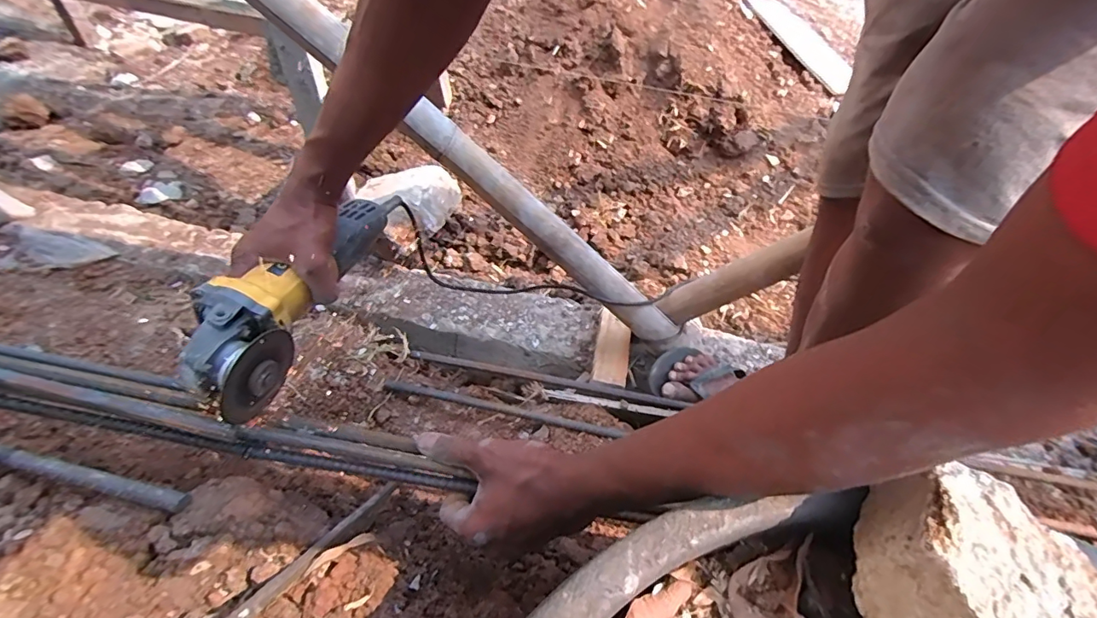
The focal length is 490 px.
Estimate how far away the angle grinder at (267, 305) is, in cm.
47.8
